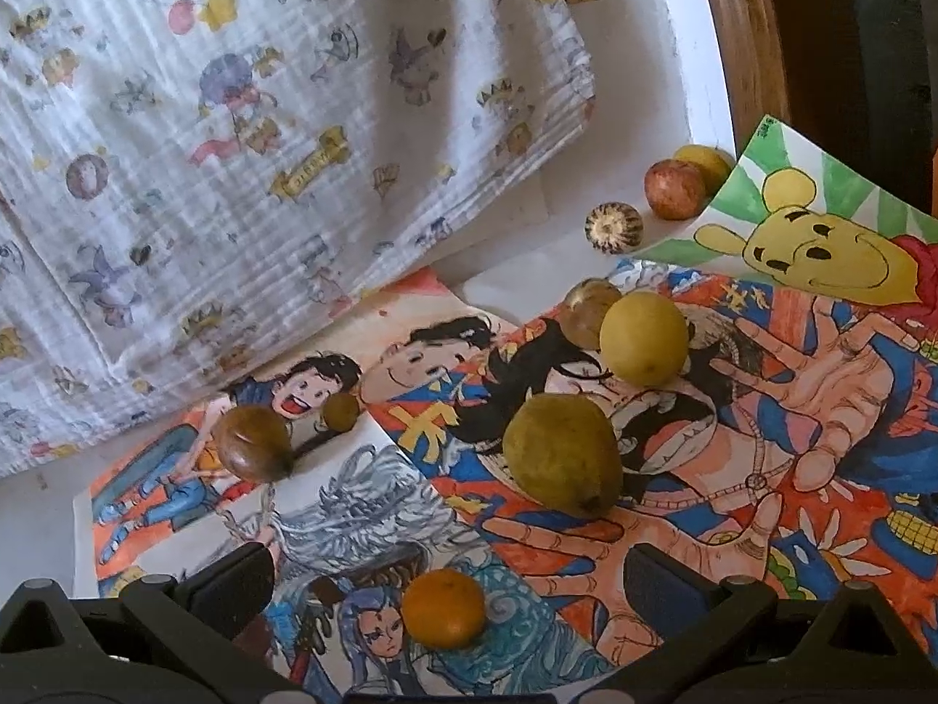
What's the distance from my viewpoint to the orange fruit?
22.1 cm
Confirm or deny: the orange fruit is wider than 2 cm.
yes
